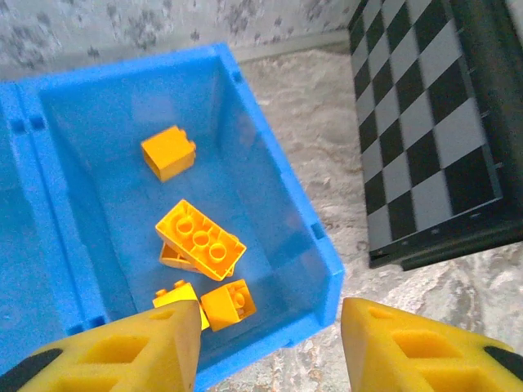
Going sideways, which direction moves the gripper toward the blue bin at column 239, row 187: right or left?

left

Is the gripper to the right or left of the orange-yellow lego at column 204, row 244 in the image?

right

